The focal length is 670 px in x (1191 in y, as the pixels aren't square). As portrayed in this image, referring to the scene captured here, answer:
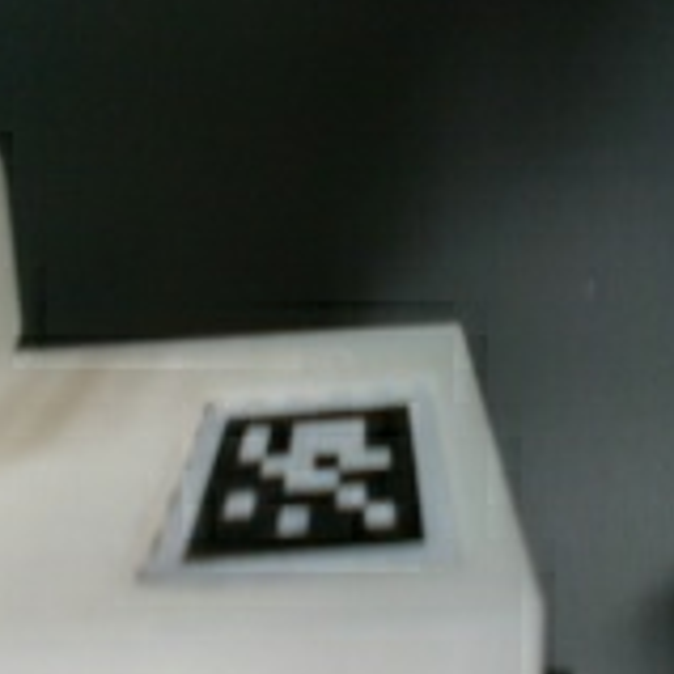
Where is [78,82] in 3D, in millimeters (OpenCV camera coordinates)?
(-41, -23, 112)

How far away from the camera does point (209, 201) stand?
11.5cm

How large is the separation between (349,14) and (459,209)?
0.026 meters

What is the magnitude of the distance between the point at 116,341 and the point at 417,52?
0.191ft

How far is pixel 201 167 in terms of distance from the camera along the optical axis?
0.373 ft

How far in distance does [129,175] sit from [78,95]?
10mm

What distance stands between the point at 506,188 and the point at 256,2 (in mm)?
45

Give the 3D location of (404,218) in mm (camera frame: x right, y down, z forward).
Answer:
(12, -11, 114)

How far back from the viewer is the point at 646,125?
110 mm

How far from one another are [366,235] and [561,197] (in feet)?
0.110

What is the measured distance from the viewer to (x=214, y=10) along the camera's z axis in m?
0.109

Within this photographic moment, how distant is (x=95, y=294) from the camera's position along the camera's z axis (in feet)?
0.388

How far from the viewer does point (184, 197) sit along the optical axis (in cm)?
11.5

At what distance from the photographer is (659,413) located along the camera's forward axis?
0.119 m

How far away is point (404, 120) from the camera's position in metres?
0.111

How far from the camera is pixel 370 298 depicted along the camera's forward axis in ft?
0.383

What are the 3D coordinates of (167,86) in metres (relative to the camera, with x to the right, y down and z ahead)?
(-0.027, -0.023, 0.112)
